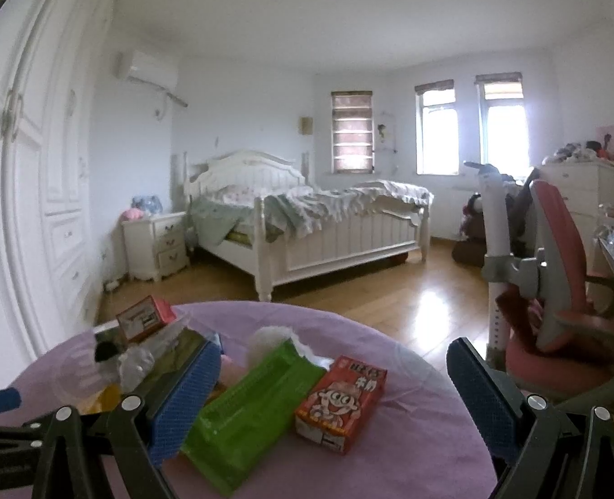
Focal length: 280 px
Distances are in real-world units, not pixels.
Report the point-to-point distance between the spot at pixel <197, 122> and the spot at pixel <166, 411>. roughly 3.84 meters
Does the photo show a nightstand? yes
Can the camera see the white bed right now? yes
